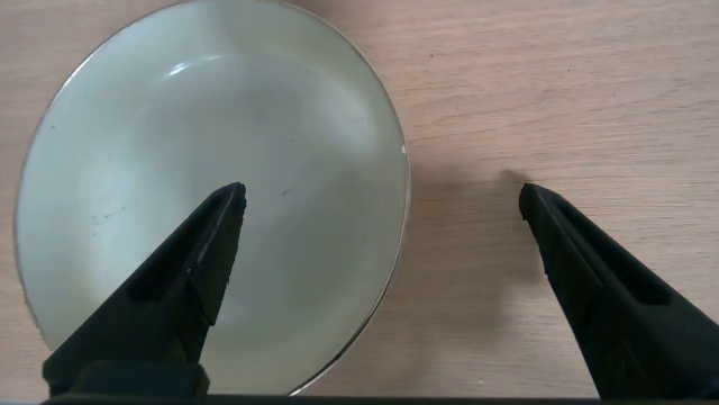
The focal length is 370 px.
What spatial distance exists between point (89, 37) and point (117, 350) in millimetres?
178

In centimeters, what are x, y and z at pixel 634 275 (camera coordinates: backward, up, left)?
(-8.3, -1.7, -6.5)

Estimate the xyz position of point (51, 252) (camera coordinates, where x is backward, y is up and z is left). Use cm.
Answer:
(-14.3, -1.9, 12.0)

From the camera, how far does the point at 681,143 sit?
130 mm

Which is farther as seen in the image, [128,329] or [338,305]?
[338,305]

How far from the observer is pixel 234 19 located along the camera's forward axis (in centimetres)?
14.3

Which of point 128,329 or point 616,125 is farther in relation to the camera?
point 616,125

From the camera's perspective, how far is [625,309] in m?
0.075

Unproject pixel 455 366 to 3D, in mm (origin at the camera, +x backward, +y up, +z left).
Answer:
(-136, -61, -38)

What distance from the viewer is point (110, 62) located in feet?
0.481

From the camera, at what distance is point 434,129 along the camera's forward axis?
0.146 metres

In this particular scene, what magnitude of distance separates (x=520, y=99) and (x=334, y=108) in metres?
0.073

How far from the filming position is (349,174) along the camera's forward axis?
5.68 inches

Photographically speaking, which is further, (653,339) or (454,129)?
(454,129)

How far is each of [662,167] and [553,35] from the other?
0.063 m

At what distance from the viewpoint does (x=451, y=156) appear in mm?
144

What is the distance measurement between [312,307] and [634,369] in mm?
100

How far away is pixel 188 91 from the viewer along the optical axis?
15.6cm

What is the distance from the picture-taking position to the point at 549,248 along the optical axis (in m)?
0.105

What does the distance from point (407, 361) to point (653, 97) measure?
13.5 cm

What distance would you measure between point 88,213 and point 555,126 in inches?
7.60
